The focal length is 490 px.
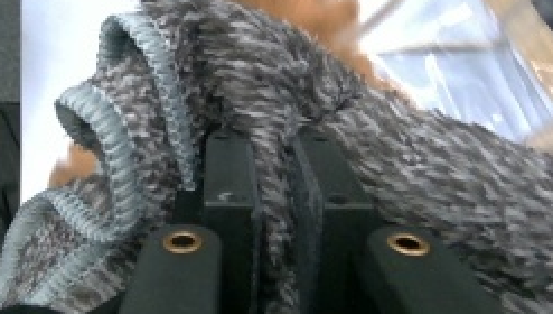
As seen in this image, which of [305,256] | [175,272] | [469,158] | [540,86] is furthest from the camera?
[540,86]

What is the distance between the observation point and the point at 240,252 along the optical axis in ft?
0.253

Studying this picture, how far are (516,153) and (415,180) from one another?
2.3cm

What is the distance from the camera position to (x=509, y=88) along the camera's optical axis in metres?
0.517

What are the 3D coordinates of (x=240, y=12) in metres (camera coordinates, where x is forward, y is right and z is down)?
(0.111, -0.009, -0.034)

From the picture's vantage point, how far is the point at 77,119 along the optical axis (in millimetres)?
98

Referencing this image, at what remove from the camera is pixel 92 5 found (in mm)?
449

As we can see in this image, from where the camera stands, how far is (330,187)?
0.269ft

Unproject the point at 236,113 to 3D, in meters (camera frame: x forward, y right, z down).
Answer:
(0.107, -0.009, -0.010)

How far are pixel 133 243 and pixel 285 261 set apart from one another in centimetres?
2.9

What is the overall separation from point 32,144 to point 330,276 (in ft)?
1.152

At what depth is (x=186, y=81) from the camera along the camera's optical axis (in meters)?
0.101

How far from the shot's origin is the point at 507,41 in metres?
0.533

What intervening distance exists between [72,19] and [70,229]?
1.299ft

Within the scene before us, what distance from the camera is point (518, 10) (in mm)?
502

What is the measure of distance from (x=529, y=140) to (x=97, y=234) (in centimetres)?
23.7

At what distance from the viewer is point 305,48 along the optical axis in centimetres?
11.9

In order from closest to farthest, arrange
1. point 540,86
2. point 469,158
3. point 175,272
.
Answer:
point 175,272 → point 469,158 → point 540,86

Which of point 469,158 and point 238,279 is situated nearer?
point 238,279

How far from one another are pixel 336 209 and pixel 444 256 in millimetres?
16

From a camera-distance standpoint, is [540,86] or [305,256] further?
[540,86]

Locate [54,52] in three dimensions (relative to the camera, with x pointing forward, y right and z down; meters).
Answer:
(0.413, -0.200, -0.093)

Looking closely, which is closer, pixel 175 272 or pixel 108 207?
pixel 175 272
